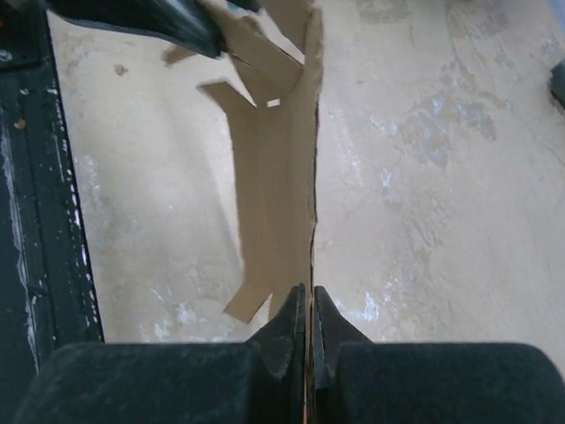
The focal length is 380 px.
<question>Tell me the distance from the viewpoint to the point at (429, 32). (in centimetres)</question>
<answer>Estimated at 53.3 centimetres.</answer>
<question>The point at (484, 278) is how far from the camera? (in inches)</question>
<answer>Roughly 17.3 inches from the viewpoint.</answer>
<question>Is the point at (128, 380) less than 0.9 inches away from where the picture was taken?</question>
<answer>nope</answer>
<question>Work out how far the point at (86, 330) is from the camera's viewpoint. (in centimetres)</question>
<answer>41.7 centimetres.</answer>
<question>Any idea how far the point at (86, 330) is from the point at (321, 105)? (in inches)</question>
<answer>Estimated: 14.8 inches.</answer>
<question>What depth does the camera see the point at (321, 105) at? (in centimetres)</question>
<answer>The depth is 49.9 centimetres.</answer>
